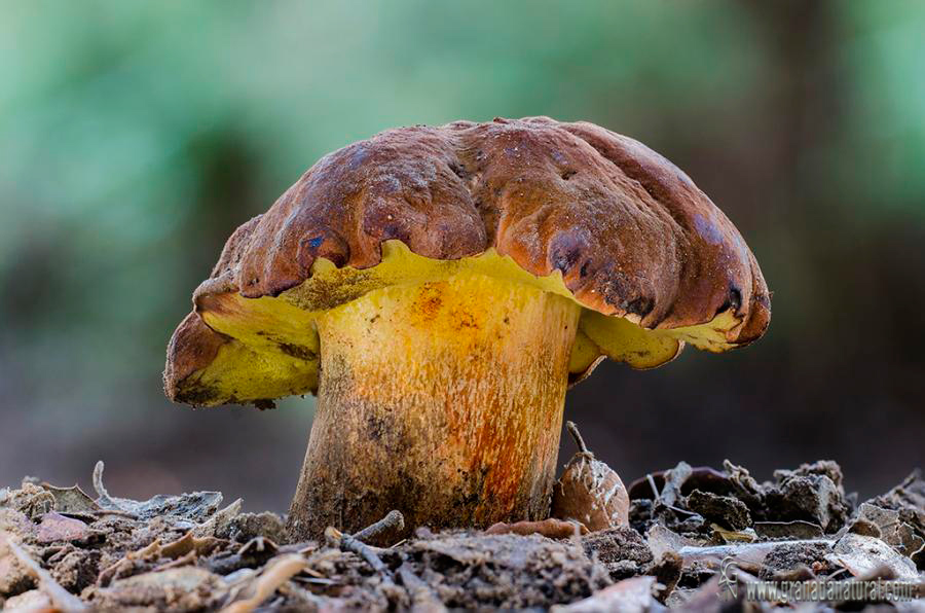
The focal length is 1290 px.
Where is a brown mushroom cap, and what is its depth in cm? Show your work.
Location: (460, 216)
Edge pixels: (197, 290), (732, 224)
Apparent span = sqrt((732 - 197)^2 + (290 - 224)^2) = 539 px
Real span ≈ 8.9 cm
Distance from the camera = focal length * real span / apparent span = 1290 * 8.9 / 539 = 21.3 cm
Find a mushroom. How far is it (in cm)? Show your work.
Location: (460, 311)
Edge pixels: (177, 401), (732, 224)
Apparent span = sqrt((732 - 177)^2 + (401 - 224)^2) = 583 px
Real span ≈ 10.2 cm
Distance from the camera = focal length * real span / apparent span = 1290 * 10.2 / 583 = 22.6 cm
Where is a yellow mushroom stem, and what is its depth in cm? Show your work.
Location: (437, 405)
Edge pixels: (289, 520), (572, 300)
Apparent span = sqrt((572 - 289)^2 + (520 - 300)^2) = 358 px
Real span ≈ 6.3 cm
Distance from the camera = focal length * real span / apparent span = 1290 * 6.3 / 358 = 22.7 cm
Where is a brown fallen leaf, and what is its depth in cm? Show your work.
Location: (541, 529)
Edge pixels: (487, 529), (587, 529)
Apparent span = 587 - 487 = 100 px
Real span ≈ 1.6 cm
Distance from the camera = focal length * real span / apparent span = 1290 * 1.6 / 100 = 20.6 cm
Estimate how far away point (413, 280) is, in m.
0.226
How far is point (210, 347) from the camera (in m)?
0.264
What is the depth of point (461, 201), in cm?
20.7
